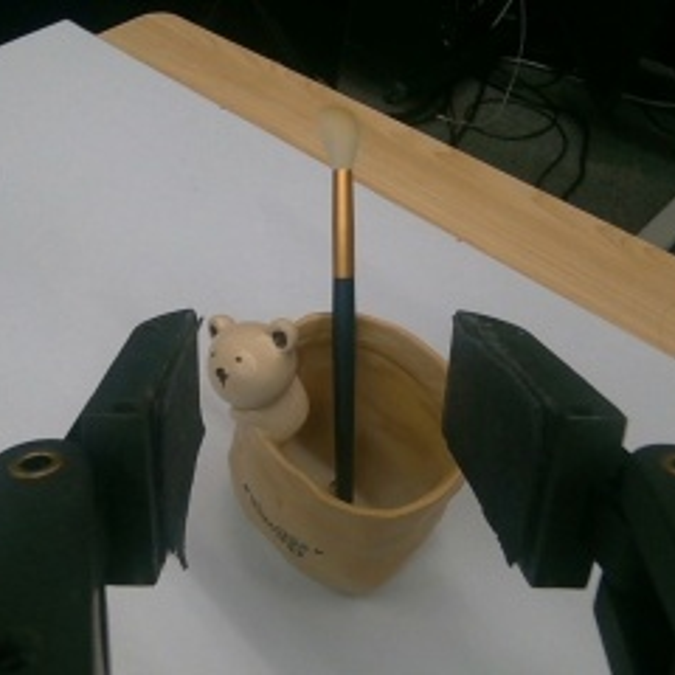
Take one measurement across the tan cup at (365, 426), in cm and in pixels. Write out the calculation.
True size ≈ 9.0 cm
Endpoints: (287, 559), (418, 339)
Apparent size = sqrt((418 - 287)^2 + (559 - 339)^2) = 256 px
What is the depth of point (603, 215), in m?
1.395
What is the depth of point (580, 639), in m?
0.219
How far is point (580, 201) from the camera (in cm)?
142.4
